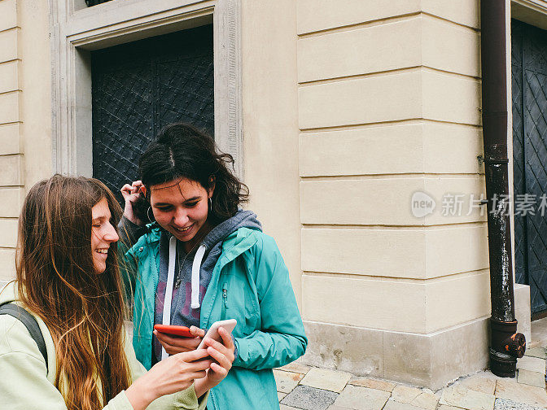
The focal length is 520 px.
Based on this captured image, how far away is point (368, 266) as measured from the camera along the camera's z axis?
15.1ft

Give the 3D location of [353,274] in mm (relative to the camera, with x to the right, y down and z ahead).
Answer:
(721, 626, 4667)

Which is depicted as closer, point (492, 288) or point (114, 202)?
point (114, 202)

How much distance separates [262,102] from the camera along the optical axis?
17.2 feet

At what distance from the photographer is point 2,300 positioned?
1.36m

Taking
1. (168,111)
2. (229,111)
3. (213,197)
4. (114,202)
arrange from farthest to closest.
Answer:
(168,111) → (229,111) → (213,197) → (114,202)

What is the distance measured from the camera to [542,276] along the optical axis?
254 inches

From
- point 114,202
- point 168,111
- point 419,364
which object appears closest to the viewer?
point 114,202

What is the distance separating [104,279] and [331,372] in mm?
3525

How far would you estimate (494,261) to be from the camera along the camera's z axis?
188 inches

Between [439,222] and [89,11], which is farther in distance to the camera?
[89,11]

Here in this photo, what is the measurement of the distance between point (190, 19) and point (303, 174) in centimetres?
233

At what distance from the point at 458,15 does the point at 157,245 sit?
385 centimetres

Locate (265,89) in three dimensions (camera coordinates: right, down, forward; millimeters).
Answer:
(-78, -1170, 5217)

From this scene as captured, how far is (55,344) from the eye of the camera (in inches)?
52.9

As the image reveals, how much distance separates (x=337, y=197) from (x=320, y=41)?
1.46 m

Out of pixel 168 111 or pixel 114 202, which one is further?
pixel 168 111

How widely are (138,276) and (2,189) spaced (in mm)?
6503

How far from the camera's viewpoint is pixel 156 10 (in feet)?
19.4

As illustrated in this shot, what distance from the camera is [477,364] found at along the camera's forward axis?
15.6 ft

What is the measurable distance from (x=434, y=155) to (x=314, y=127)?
1111mm

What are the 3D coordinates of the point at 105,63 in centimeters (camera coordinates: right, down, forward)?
(-229, -194, 703)

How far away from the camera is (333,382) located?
447 cm
